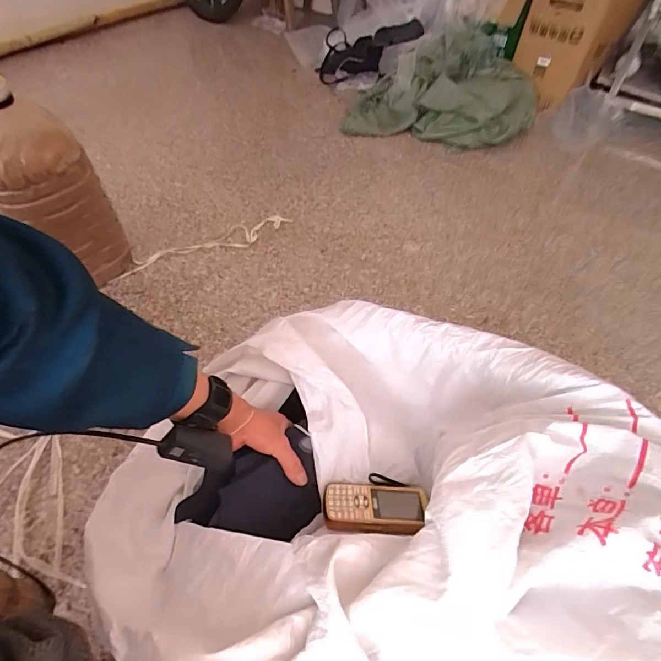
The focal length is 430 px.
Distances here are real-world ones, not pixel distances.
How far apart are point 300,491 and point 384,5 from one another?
1509mm

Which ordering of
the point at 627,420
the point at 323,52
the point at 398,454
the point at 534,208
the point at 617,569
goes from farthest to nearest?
the point at 323,52
the point at 534,208
the point at 398,454
the point at 627,420
the point at 617,569

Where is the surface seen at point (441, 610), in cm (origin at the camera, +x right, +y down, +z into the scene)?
(9.2, 23.3, 35.5)

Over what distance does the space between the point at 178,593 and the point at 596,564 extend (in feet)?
1.361

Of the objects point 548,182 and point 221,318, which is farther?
point 548,182

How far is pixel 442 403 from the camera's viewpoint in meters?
0.573

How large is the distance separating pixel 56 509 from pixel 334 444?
45.0 cm

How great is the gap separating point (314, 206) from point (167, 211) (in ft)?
1.270

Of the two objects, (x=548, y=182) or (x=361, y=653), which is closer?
(x=361, y=653)

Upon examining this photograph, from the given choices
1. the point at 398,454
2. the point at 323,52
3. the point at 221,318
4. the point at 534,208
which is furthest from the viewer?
the point at 323,52

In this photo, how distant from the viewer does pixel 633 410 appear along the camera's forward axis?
0.458 m

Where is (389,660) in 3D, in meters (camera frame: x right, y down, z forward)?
(0.055, 0.304, 0.393)

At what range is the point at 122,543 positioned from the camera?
1.557ft

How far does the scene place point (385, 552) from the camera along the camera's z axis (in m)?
0.425

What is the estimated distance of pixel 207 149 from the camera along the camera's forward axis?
4.321 ft

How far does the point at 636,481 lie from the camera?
1.352 ft

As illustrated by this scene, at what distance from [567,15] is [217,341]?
133.2cm

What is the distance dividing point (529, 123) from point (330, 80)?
25.92 inches

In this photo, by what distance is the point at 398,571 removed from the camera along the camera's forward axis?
1.249 ft

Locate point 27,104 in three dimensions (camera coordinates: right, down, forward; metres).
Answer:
(-0.530, -0.395, 0.747)

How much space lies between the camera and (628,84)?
1478 mm

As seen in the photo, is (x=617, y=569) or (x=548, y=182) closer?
(x=617, y=569)

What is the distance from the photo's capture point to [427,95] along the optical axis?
1.193m
